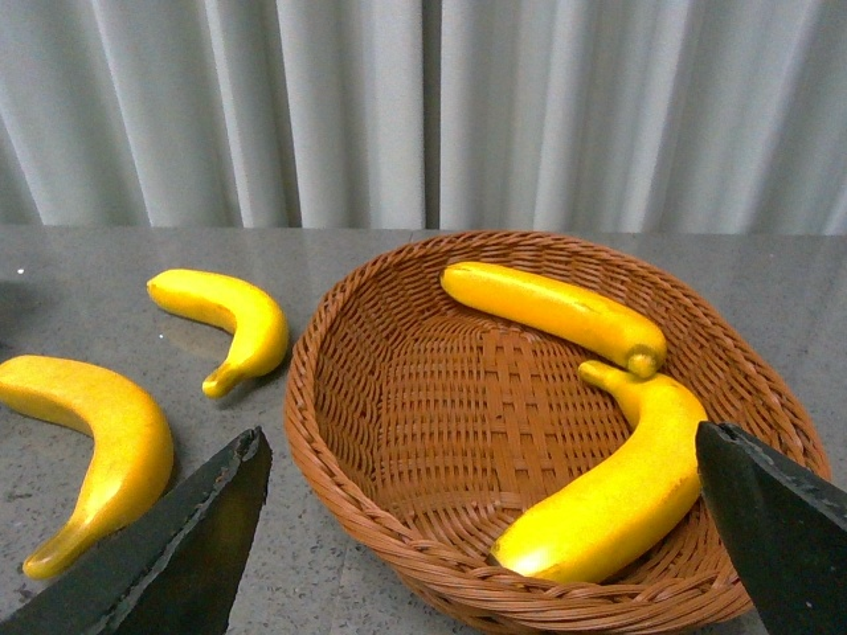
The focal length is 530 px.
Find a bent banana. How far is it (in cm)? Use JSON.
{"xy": [557, 307], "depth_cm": 38.0}
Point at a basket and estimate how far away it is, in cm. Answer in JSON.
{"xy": [440, 416], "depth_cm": 32.7}
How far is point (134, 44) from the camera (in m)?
0.553
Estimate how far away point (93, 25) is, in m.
0.571
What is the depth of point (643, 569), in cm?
23.1
